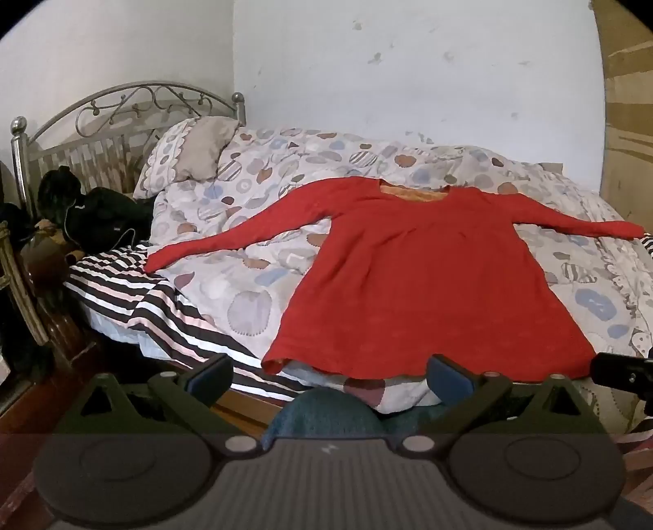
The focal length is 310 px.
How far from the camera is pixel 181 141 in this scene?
84.6cm

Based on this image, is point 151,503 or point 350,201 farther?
point 350,201

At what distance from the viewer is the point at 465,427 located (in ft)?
0.206

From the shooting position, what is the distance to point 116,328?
1.717 ft

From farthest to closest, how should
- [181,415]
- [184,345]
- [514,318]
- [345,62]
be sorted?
[345,62] > [184,345] > [514,318] > [181,415]

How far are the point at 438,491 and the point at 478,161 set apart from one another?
36.10 inches

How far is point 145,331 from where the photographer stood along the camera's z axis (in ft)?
1.331

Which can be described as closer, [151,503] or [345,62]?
[151,503]

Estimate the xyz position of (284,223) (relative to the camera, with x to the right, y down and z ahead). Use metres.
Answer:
(-0.092, -0.122, 0.605)

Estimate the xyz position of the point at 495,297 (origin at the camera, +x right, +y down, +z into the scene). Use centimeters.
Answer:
(19.9, 1.7, 32.5)

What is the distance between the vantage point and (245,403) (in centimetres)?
41.1

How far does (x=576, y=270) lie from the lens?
0.377m

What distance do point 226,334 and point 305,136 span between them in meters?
0.782

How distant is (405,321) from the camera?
0.308 m

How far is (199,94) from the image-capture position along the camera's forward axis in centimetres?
140.0

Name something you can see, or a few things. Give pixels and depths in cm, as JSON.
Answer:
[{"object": "patterned duvet", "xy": [245, 285], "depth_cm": 43.2}, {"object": "metal headboard", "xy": [123, 106], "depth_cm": 97.7}, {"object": "striped sheet", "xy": [135, 302], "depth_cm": 47.7}, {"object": "pillow", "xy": [184, 155], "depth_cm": 81.5}]

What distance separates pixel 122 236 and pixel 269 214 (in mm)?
472

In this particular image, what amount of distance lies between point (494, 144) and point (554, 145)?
375 millimetres
